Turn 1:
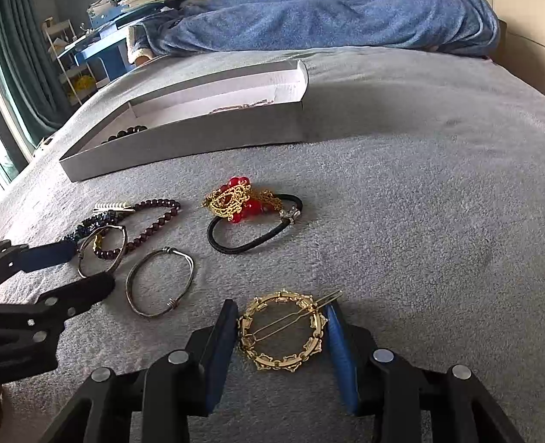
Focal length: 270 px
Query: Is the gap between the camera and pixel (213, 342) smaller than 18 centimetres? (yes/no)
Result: yes
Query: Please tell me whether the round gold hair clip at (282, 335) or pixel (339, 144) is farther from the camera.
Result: pixel (339, 144)
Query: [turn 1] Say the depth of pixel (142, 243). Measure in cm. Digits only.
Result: 16.5
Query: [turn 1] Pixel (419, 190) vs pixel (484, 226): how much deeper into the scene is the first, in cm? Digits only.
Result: 3.1
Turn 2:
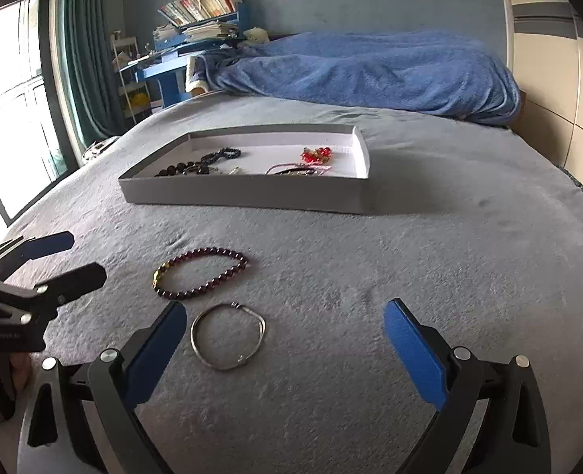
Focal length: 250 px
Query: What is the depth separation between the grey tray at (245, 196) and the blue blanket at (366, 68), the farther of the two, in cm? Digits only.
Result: 48.6
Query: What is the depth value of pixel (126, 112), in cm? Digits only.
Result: 159.9
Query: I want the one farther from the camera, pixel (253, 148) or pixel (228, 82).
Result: pixel (228, 82)
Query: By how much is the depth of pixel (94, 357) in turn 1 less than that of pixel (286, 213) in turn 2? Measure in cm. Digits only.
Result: 12.3
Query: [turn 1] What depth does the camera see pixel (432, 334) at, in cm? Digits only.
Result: 9.3
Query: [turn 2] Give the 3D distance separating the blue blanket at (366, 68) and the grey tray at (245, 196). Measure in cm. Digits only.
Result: 81.8
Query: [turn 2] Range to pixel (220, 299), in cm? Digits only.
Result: 15.8
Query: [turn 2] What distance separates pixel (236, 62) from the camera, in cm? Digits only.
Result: 86.5
